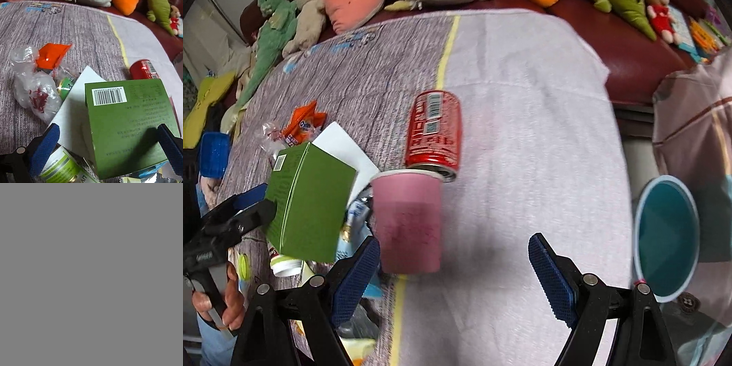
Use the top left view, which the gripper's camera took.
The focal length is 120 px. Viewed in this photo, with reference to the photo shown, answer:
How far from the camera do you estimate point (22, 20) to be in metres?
0.273

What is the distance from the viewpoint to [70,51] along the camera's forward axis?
262 mm

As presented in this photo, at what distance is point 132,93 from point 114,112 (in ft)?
0.101

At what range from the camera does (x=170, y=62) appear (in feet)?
1.365

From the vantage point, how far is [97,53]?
0.289 m

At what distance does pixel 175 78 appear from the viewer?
0.366 metres

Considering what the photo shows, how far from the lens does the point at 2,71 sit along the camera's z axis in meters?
0.189

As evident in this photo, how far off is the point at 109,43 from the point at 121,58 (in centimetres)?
5.4

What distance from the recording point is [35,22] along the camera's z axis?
284 millimetres

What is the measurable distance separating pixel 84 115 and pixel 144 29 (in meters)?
0.498

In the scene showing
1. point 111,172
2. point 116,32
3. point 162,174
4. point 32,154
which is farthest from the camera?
point 116,32

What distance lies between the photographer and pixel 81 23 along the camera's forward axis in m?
0.334

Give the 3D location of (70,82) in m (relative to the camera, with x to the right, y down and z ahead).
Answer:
(-0.031, -0.013, 0.177)

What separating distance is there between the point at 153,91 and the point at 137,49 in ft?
0.905

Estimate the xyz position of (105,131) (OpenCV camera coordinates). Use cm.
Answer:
(1.2, 3.6, 10.7)

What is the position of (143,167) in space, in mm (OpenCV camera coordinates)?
(45, 70, 90)

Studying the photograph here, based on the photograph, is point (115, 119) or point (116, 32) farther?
point (116, 32)

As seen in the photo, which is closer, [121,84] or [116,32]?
[121,84]

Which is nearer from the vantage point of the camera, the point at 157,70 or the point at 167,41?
the point at 157,70

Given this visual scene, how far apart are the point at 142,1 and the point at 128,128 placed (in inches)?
43.53

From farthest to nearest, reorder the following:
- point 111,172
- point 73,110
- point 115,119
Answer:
point 73,110
point 115,119
point 111,172

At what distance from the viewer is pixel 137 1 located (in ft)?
2.270

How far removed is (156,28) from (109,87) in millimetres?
910
